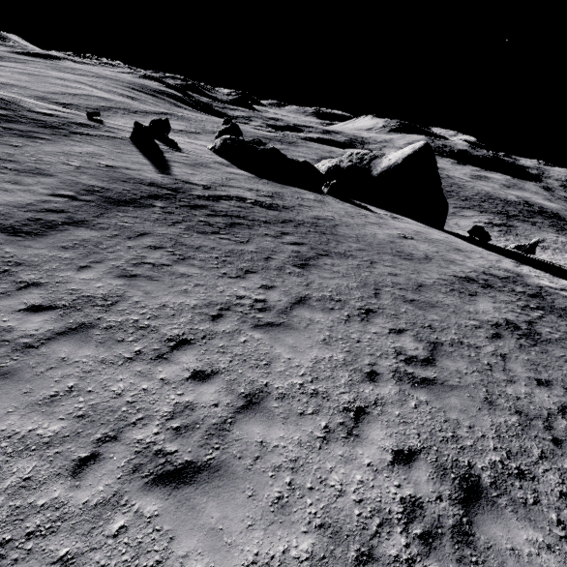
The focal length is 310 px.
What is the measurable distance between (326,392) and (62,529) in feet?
15.4

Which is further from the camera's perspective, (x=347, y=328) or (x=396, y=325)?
(x=396, y=325)

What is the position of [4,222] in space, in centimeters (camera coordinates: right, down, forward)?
(-886, -196, 974)

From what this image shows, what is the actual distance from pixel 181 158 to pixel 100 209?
10.7m

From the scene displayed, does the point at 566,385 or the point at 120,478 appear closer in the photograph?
the point at 120,478

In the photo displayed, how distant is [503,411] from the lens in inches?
289

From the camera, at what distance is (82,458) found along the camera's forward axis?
4523 millimetres

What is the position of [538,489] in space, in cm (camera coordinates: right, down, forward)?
(469, 378, 575)

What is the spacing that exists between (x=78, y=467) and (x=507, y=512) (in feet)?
22.5

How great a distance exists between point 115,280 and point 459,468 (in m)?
9.01

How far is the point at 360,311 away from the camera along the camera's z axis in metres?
9.81

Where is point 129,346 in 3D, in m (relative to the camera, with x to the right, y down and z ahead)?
(-3.28, 1.34, 6.54)

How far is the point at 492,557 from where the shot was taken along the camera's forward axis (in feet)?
15.0

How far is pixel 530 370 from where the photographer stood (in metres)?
9.05

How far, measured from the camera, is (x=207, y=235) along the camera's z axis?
39.7ft

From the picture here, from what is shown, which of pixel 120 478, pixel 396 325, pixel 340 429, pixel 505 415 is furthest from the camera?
pixel 396 325

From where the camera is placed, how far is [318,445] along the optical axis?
5.53 metres

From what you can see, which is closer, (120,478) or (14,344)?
(120,478)

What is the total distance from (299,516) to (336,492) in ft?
2.40

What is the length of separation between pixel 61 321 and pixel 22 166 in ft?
37.7

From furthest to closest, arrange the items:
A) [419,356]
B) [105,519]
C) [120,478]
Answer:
1. [419,356]
2. [120,478]
3. [105,519]

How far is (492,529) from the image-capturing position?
494 centimetres

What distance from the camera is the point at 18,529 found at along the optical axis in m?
3.70
